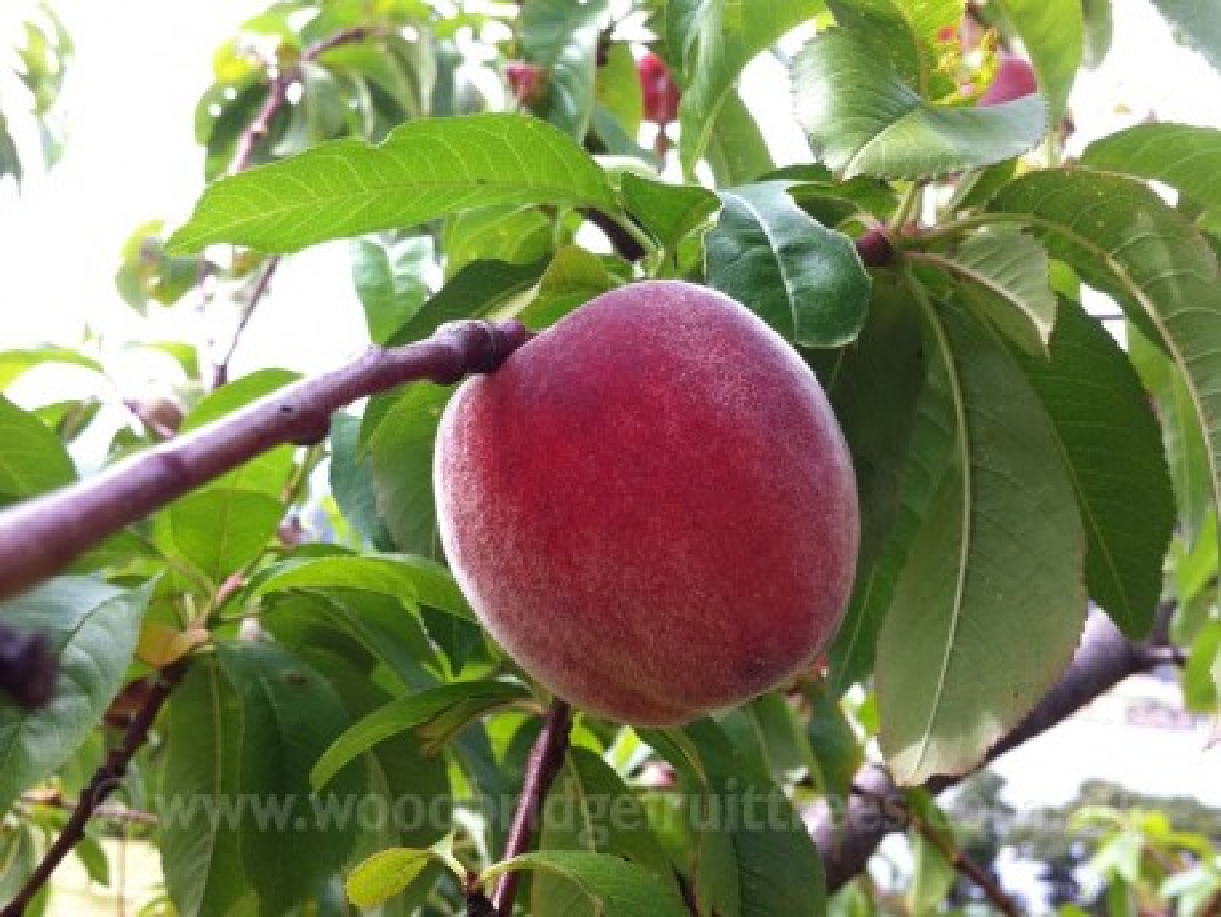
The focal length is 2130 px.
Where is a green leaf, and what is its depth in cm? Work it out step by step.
Location: (979, 574)
Opposite edges: (953, 771), (1011, 361)
Apparent span = sqrt((1011 - 953)**2 + (771 - 361)**2) = 414 px
Physical span ~ 7.8 cm
Distance = focal length * physical span / apparent span = 2130 * 7.8 / 414 = 40.1 cm
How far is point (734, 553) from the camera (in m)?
0.32
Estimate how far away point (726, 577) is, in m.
0.33
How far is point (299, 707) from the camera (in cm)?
42.4
